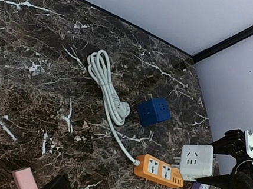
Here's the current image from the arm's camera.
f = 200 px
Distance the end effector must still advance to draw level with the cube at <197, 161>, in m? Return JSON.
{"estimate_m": 0.177}
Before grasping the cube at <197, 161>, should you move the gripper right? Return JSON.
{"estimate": true}
